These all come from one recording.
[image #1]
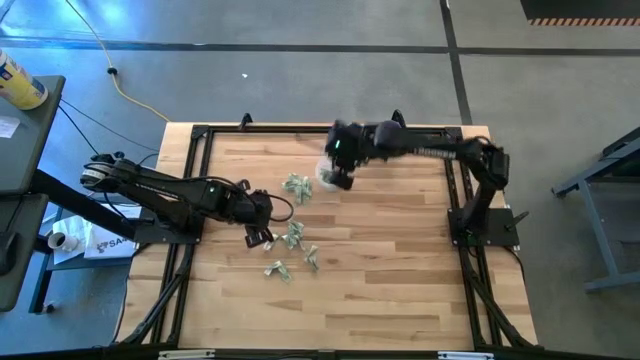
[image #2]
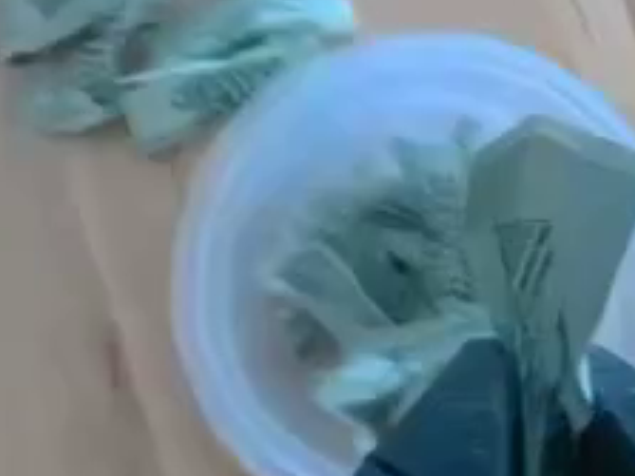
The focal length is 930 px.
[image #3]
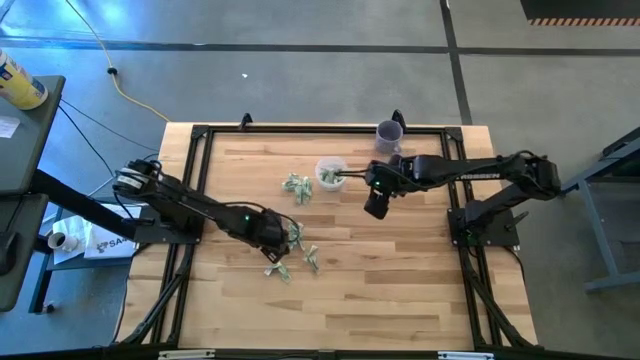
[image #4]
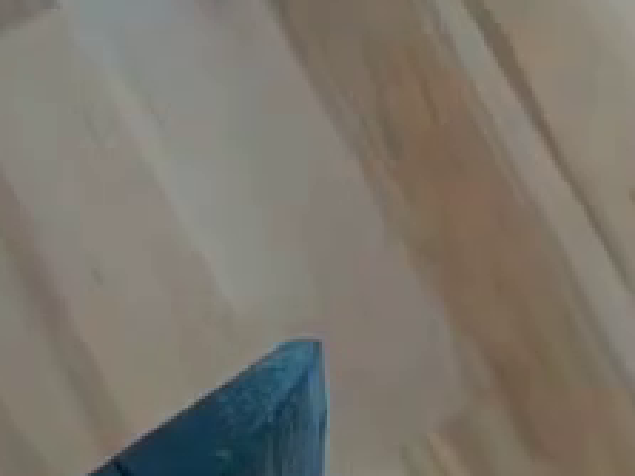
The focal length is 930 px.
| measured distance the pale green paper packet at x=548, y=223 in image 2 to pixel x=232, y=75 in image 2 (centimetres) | 18.2 |
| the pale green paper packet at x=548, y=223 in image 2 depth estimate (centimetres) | 9.9 |
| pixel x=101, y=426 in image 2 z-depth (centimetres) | 27.0 |
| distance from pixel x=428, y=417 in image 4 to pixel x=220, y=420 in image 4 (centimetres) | 15.0 |
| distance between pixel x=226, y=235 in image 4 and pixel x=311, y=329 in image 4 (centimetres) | 3.1 |
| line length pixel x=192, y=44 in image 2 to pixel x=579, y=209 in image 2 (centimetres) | 19.5 |
